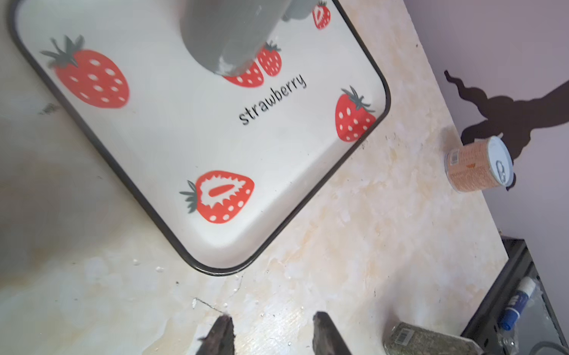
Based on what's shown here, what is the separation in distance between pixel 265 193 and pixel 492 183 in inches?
14.63

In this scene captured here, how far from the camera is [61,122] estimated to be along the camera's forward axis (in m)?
0.19

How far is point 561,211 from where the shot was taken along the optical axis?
48.6 centimetres

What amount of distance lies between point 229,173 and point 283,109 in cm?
10.0

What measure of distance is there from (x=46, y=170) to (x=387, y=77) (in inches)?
17.22

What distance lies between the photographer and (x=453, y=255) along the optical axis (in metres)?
0.41

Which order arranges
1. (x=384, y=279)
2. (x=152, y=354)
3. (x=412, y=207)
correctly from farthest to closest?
1. (x=412, y=207)
2. (x=384, y=279)
3. (x=152, y=354)

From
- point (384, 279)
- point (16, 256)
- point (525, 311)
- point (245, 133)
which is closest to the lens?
point (16, 256)

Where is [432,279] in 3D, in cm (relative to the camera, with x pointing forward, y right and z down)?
(37.1, 21.0, 13.6)

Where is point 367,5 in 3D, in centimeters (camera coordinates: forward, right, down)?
(43.5, 13.4, -26.4)

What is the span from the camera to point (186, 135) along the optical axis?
0.756ft

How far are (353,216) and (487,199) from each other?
423mm

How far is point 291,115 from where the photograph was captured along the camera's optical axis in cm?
30.0

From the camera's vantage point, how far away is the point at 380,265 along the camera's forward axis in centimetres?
32.5

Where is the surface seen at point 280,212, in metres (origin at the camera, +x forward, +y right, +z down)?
(0.266, -0.004, 0.034)

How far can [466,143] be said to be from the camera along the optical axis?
1.849 ft

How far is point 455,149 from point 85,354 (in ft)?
1.79

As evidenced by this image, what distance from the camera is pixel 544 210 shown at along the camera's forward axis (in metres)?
0.50

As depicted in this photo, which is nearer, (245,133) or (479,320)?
(245,133)

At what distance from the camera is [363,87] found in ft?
1.24

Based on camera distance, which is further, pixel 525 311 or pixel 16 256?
pixel 525 311

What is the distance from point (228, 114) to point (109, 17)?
0.12 meters

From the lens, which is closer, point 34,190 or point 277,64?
point 34,190
